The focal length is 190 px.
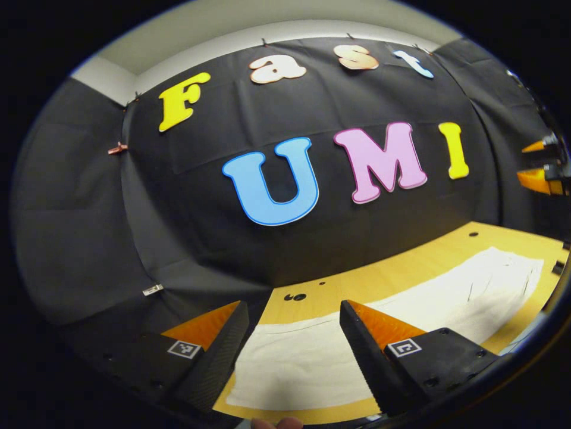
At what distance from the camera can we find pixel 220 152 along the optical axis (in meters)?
0.663

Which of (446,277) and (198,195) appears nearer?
(446,277)

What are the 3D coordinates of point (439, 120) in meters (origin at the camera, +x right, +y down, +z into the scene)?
(0.707, -0.505, 0.559)

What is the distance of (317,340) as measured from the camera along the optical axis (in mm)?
405

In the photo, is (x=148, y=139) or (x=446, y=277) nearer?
(x=446, y=277)

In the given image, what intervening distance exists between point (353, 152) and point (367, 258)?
0.505 meters

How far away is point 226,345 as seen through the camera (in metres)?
0.082

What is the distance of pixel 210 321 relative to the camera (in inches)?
4.09

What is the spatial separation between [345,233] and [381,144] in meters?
0.430

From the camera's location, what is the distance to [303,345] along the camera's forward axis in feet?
1.309

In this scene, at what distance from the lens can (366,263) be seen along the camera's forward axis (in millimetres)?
778

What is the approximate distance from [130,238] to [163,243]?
0.171 m

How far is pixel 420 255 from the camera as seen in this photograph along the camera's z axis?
691 mm

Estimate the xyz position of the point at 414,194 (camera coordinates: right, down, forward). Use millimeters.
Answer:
(542, -99, 664)

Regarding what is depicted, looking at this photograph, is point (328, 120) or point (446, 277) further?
point (328, 120)

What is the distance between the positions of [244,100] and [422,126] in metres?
0.757

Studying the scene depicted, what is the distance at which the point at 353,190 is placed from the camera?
0.685m

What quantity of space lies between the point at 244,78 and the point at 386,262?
3.685 ft

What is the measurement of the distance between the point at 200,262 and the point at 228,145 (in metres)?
0.580

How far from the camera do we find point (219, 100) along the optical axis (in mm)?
618

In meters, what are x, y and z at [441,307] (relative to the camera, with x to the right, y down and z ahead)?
(0.414, 0.281, 0.321)
